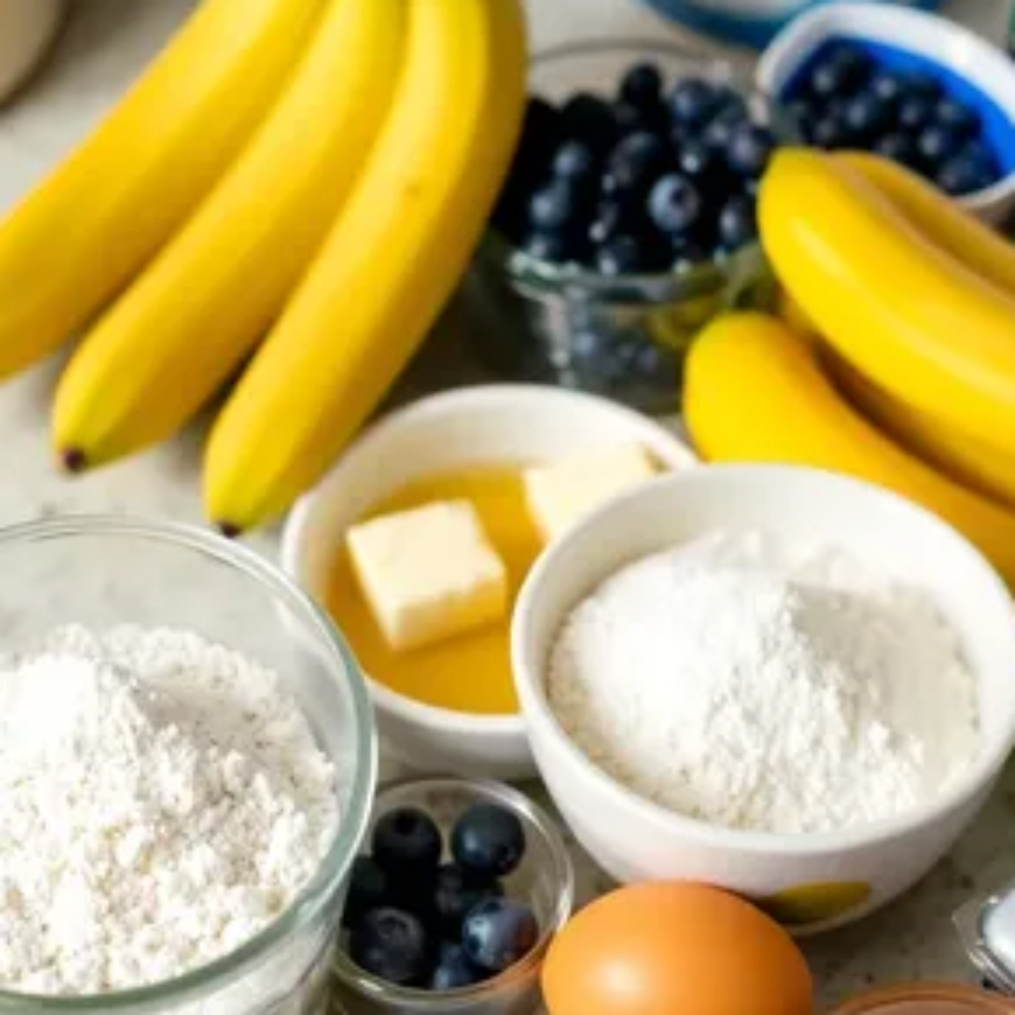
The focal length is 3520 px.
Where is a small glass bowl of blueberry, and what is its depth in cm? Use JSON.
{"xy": [624, 218], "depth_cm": 87.0}
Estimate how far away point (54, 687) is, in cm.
74.7
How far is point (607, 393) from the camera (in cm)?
90.1
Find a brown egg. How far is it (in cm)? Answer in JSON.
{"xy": [680, 988], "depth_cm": 73.4}
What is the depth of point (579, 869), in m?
0.81
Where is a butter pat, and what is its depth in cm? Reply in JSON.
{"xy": [428, 572], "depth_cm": 82.7}
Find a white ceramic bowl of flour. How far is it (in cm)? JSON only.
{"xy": [803, 537], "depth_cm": 82.3}
